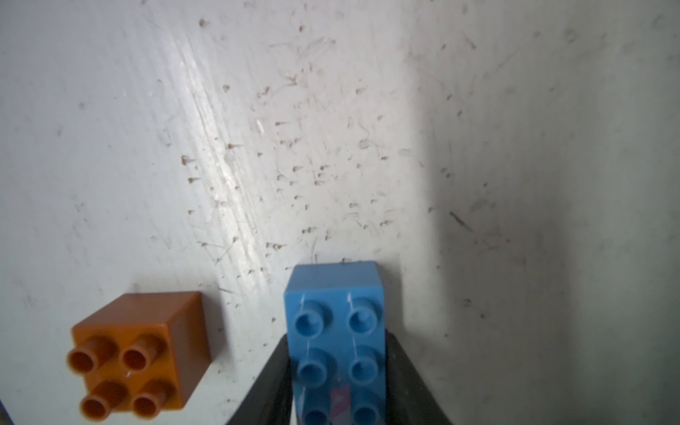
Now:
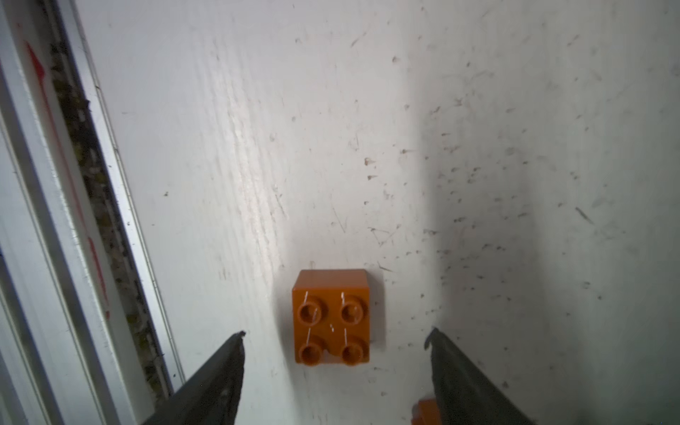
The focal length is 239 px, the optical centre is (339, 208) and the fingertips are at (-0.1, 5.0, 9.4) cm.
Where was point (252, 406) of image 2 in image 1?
out of view
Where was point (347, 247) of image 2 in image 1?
[176, 266]
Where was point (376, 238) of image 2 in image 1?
[209, 254]
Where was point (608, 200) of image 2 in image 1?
[490, 202]
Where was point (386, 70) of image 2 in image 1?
[192, 38]
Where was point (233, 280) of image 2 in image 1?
[43, 307]
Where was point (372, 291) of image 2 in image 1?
[213, 316]
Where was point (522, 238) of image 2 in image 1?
[387, 251]
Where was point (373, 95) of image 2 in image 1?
[181, 73]
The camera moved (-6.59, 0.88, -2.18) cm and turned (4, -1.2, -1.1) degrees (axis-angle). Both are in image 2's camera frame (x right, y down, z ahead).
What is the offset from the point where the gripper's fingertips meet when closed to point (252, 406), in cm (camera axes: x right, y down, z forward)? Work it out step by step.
Match in image 1: out of view, so can't triangulate
Depth by eye ≈ 12.5 cm
Right of the camera ≈ -4.5 cm
Down from the camera ≈ 9.7 cm
Offset = (right, down, depth) - fingertips = (-4.5, 9.7, 12.5) - (-0.1, 5.0, 9.4) = (-4.4, 4.7, 3.1) cm
Between the fingers? no
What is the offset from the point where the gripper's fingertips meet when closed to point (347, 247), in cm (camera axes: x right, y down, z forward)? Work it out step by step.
Match in image 1: (176, 266)
Lens distortion: small
Corrected for the turn = (176, 266) rotated by (-4, 1.2, 1.1) degrees = (179, 280)
Shift in x = 179 - 347 = -168 px
Pixels from centre = 179 - 339 = -160 px
Depth = (focal length * move right - pixels from centre * move ahead) / shift = (239 * (-6.59) - (-160) * (-2.18)) / (-168) = (-1575.01 - 348.8) / (-168) = -1923.81 / (-168) = 11.5 cm
Right of the camera = (x - centre x) * depth / focal length = (347 - 339) * 11.5 / 239 = 0.4 cm
Down from the camera = (y - centre y) * depth / focal length = (247 - 208) * 11.5 / 239 = 1.9 cm
Offset = (right, down, depth) - fingertips = (0.4, 1.9, 11.5) - (-0.1, 5.0, 9.4) = (0.5, -3.1, 2.1) cm
Between the fingers? no
